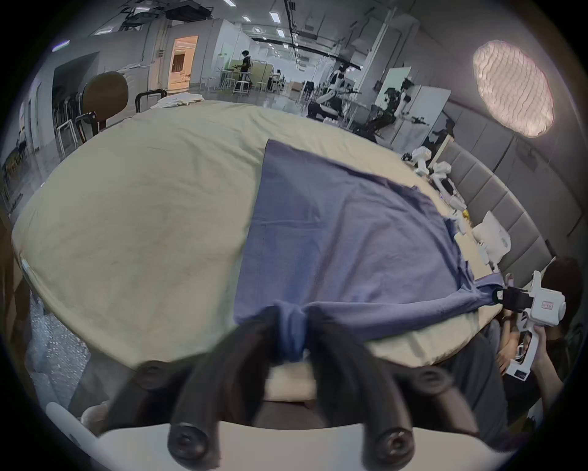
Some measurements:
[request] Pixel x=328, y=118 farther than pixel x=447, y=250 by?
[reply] 105.4 inches.
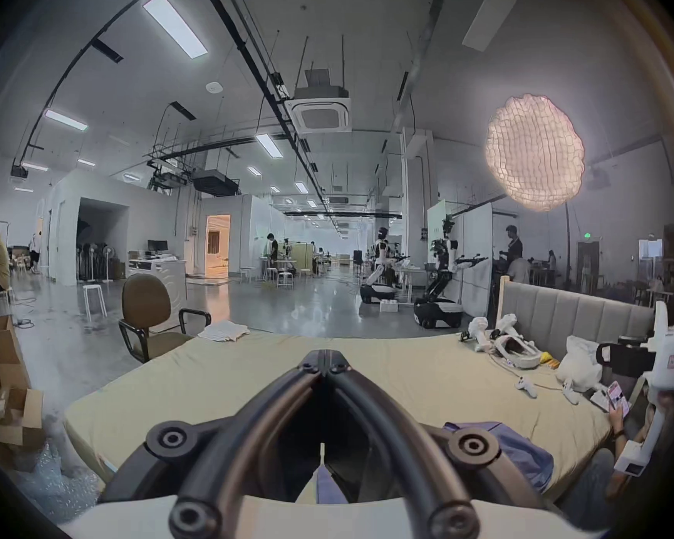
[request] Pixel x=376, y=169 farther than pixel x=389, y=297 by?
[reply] 135.4 inches.
